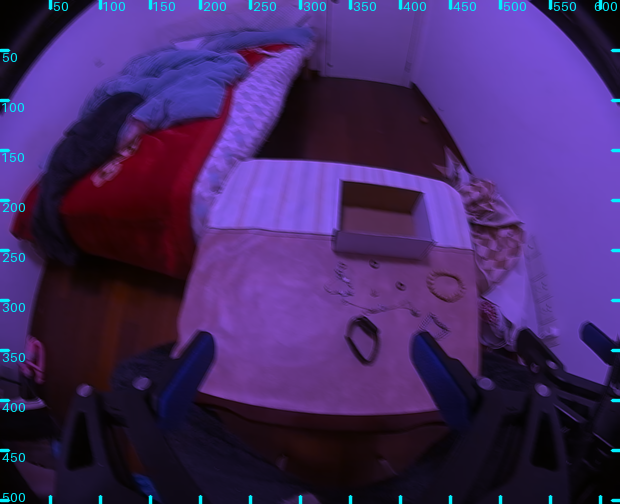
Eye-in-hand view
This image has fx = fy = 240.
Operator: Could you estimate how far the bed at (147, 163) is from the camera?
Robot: 49.7 cm
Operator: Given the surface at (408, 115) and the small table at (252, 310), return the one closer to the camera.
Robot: The small table at (252, 310)
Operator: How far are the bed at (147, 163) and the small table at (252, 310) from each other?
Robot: 51.1 cm
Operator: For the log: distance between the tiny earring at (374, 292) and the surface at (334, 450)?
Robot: 62.5 cm
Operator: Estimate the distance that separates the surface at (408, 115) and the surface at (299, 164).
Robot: 155.0 cm
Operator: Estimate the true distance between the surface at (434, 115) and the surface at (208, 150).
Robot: 182.5 cm
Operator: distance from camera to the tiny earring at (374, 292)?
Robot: 40.6 cm
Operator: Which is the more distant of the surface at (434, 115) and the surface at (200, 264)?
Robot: The surface at (434, 115)
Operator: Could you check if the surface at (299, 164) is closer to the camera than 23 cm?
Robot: Nope
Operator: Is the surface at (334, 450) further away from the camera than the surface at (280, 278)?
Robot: Yep
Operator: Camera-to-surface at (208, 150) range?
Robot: 52.6 cm
